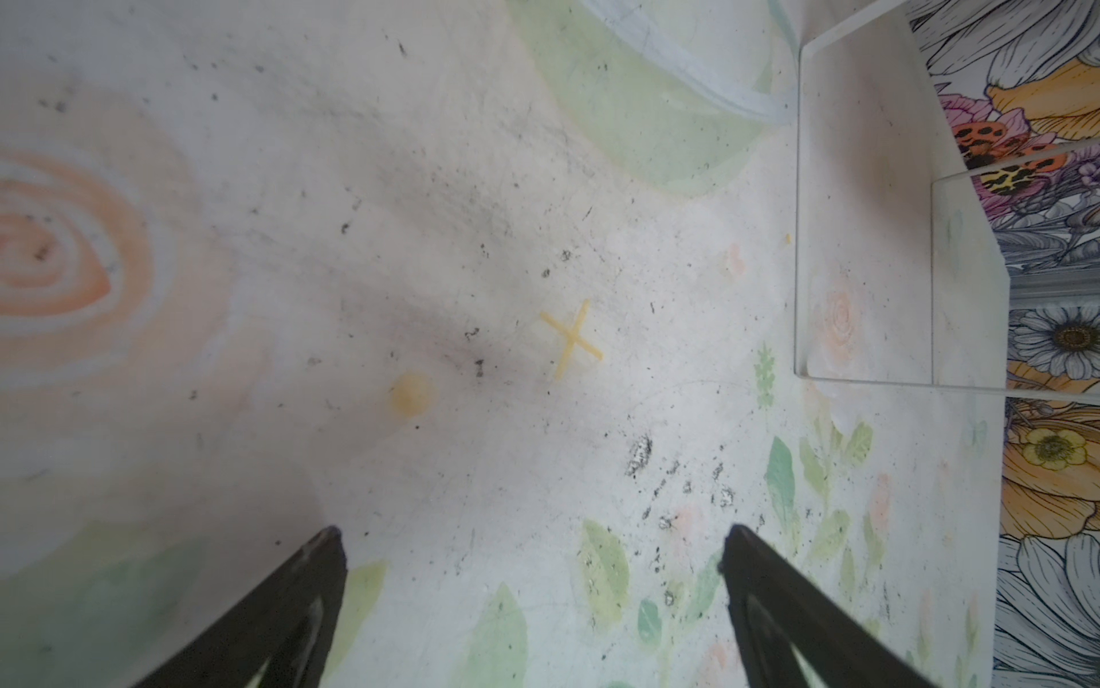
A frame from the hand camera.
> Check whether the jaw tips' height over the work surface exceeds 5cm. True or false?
False.
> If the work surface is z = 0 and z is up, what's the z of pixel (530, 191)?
0.0cm.
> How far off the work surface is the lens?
11.8cm.
